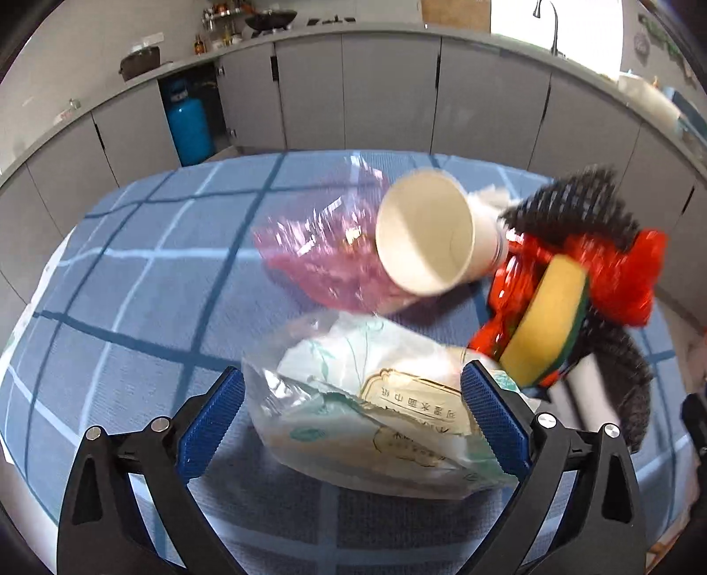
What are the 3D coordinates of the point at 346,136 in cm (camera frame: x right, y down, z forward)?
(-1.7, -75.5, 119.1)

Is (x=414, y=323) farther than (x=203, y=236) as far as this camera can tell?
No

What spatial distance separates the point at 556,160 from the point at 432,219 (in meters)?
1.09

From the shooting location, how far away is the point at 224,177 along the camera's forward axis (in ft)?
1.09

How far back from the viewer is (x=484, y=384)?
0.281ft

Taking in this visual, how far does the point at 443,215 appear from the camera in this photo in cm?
14.6

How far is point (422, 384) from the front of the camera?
10.1cm

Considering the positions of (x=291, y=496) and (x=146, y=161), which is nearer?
(x=291, y=496)

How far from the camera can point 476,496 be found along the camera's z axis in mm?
107

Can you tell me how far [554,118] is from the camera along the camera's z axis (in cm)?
64.8

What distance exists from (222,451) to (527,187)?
443 mm

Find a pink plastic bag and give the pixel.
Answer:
[318,252]

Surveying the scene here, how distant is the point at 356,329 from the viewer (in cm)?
11.8

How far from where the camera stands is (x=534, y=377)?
0.12m

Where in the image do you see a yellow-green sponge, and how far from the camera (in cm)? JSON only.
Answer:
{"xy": [544, 323], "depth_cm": 10.7}

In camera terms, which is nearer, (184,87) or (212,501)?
(212,501)

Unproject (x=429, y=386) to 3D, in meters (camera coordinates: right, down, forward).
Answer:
(0.032, 0.038, 0.101)

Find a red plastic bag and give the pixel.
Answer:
[619,274]

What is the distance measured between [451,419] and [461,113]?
3.755ft

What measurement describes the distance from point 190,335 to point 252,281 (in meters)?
0.07
